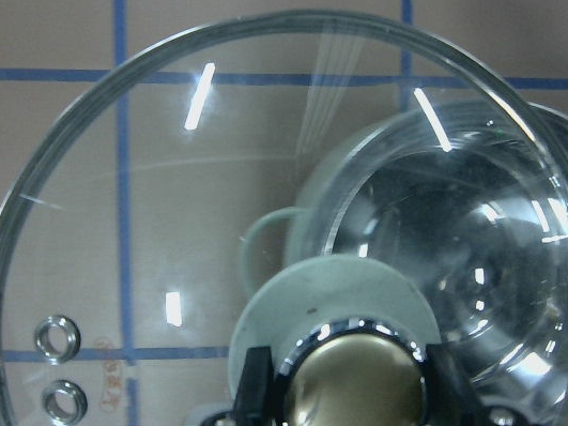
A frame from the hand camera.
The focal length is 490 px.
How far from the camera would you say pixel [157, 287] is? Approximately 42.6 centimeters.
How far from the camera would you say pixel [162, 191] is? Approximately 42.0 centimeters.
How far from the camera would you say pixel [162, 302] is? Approximately 42.7 centimeters.
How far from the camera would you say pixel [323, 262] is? Approximately 15.9 centimeters.
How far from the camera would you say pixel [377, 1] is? Approximately 41.3 centimeters.
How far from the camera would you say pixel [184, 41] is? Approximately 18.4 centimeters.
